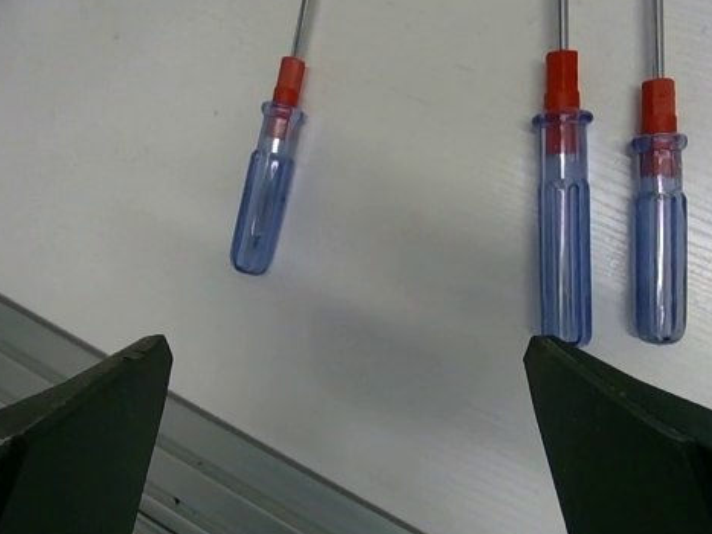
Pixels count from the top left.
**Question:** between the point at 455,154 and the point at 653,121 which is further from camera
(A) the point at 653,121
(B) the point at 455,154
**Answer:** B

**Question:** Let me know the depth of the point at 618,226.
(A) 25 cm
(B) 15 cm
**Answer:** A

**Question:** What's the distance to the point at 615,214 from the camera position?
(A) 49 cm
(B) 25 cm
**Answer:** B

